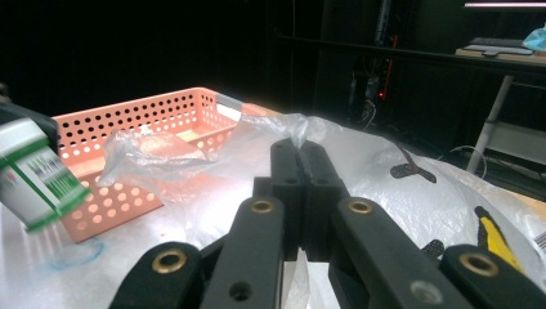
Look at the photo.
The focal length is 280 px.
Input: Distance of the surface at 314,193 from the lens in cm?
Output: 8 cm
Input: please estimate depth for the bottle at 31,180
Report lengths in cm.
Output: 15 cm
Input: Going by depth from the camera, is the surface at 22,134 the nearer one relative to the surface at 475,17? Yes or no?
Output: yes
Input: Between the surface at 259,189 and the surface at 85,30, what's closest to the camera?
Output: the surface at 259,189
